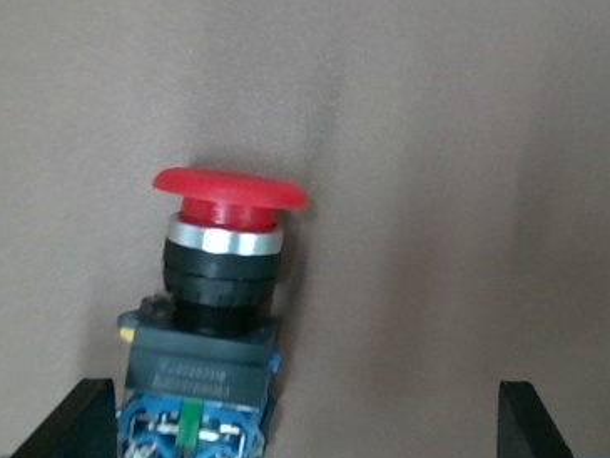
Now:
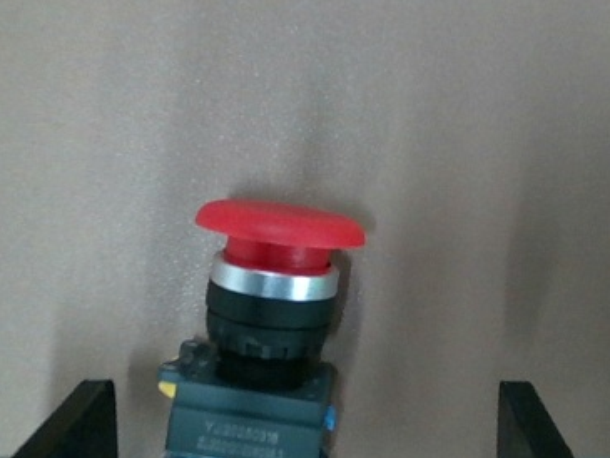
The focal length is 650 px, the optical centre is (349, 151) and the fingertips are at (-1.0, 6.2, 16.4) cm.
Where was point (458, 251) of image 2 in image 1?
[422, 227]
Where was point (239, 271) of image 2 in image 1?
[191, 229]
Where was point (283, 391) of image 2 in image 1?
[231, 336]
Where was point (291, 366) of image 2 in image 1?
[238, 314]
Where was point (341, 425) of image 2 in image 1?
[290, 372]
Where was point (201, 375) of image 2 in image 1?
[158, 323]
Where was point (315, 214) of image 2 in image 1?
[261, 178]
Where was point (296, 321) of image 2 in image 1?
[243, 274]
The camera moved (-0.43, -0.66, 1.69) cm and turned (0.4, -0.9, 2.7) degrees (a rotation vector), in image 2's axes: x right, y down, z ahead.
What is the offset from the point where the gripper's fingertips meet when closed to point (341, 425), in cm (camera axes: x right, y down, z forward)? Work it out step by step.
Same point in image 1: (290, 372)
Lens distortion: small
Without the rotation = (290, 372) rotated by (-0.4, 0.9, -2.7) degrees = (311, 379)
Disparity in y = 379 - 425 = -46 px
Pixels from centre = 379 - 151 = 228 px
Depth = (focal length * move down - pixels from centre * move ahead) / disparity = (650 * (-0.66) - 228 * 1.69) / (-46) = (-429 - 385.32) / (-46) = -814.32 / (-46) = 17.7 cm
Right of the camera = (x - centre x) * depth / focal length = (341 - 349) * 17.7 / 650 = -0.2 cm
Down from the camera = (y - centre y) * depth / focal length = (425 - 151) * 17.7 / 650 = 7.5 cm
Offset = (right, down, depth) - fingertips = (-0.2, 7.5, 17.7) - (-1.0, 6.2, 16.4) = (0.8, 1.3, 1.3) cm
Is that point where the fingertips would close? maybe
